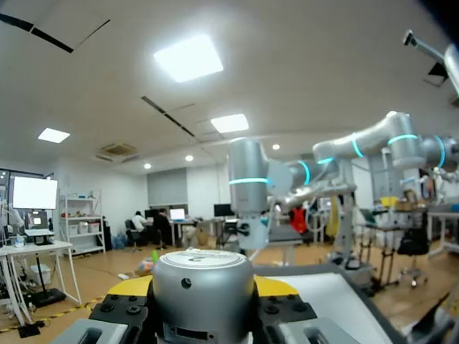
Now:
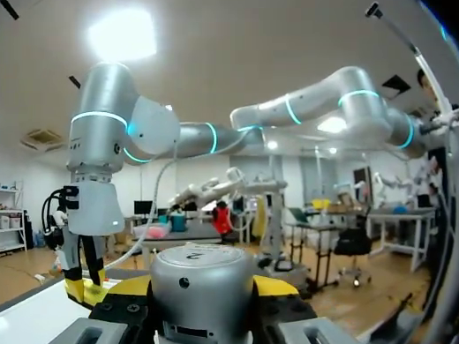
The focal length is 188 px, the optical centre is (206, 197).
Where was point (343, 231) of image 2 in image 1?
[406, 231]
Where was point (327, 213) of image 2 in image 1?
[394, 211]
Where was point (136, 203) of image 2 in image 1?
[215, 206]
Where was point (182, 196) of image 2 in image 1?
[268, 203]
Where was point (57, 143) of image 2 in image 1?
[133, 154]
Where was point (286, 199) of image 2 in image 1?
[356, 198]
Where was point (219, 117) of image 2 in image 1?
[289, 121]
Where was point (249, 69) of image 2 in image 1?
[310, 75]
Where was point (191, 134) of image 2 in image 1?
[293, 172]
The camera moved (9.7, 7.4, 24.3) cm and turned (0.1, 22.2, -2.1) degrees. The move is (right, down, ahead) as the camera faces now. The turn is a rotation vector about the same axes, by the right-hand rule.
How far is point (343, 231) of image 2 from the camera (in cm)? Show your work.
Match in image 1: (406, 231)
Lens distortion: too large to triangulate
Estimated depth ≈ 183.1 cm
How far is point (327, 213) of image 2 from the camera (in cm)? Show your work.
Match in image 1: (394, 211)
Lens distortion: too large to triangulate
Estimated depth ≈ 368.5 cm
